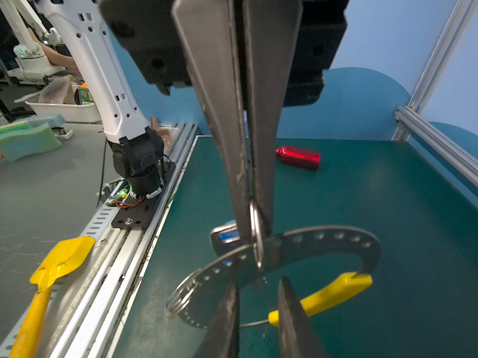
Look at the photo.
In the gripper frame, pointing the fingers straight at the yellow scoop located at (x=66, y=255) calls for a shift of 314 mm left and 181 mm down.
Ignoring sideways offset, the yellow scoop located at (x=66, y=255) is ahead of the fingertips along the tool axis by 188 mm.
